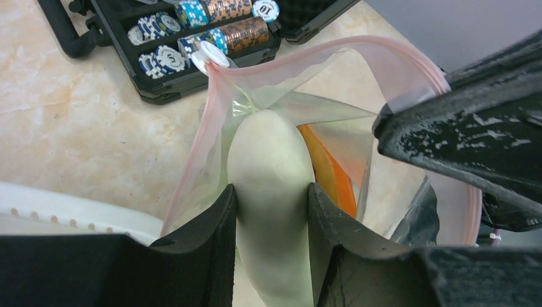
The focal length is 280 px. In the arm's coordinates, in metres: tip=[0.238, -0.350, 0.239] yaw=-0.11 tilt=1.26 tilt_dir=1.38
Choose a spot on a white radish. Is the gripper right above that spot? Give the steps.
White radish: at (270, 165)
Spot straight below the gripper: (275, 189)
Error right in the image ≈ -0.009 m
Error up in the image ≈ 0.005 m
Image right, in the arm's axes = (cos(yaw), sin(yaw)) = (cos(-0.11), sin(-0.11)) = (0.994, -0.110)
Image up, in the arm's axes = (-sin(yaw), cos(yaw)) = (0.110, 0.994)
Move = error right * image right + error up * image up = -0.009 * (0.994, -0.110) + 0.005 * (0.110, 0.994) = (-0.008, 0.006) m
New position = tip + move = (0.238, -0.350) + (-0.008, 0.006) = (0.230, -0.344) m
Distance to move = sqrt((-0.008)^2 + 0.006^2) = 0.010 m
Lined up (within 0.02 m)? 0.010 < 0.02, so yes
